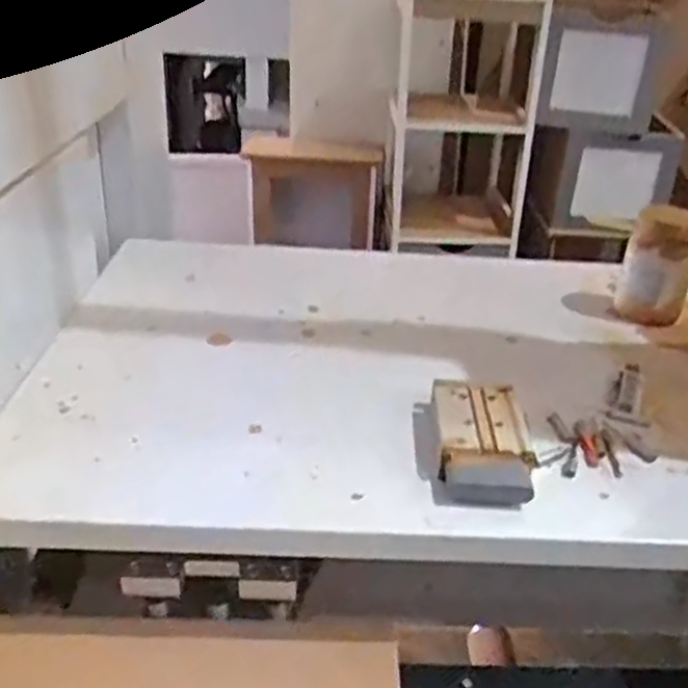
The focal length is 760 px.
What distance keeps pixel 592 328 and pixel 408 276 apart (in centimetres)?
26.3

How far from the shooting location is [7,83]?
0.724 m

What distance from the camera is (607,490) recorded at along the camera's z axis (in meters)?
0.674

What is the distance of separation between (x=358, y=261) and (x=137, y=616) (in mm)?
561

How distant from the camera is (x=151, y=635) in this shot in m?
0.679

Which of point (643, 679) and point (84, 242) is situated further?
point (84, 242)

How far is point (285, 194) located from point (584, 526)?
53.89 inches

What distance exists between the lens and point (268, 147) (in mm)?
2029

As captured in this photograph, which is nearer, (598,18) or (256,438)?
(256,438)

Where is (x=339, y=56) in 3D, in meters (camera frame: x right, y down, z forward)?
(-0.011, -0.694, 1.845)

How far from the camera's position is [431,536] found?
1.977 feet

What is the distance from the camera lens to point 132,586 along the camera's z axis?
64.4 cm

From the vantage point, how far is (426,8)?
6.075ft

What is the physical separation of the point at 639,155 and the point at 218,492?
4.232 feet

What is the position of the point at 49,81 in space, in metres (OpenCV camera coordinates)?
(-0.307, -0.274, 0.806)

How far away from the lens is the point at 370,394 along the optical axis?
803mm

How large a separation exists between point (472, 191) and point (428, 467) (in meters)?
1.393

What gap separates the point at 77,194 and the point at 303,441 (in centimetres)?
43.9

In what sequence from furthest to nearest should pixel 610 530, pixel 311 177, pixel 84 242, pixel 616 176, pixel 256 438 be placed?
pixel 311 177 > pixel 616 176 > pixel 84 242 > pixel 256 438 > pixel 610 530

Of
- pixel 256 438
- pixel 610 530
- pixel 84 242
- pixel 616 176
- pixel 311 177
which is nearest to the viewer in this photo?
pixel 610 530

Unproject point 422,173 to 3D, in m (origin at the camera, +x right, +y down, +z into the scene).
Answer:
(0.208, -0.453, 2.012)

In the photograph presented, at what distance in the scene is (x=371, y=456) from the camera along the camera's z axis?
2.325ft

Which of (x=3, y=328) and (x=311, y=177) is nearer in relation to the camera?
(x=3, y=328)
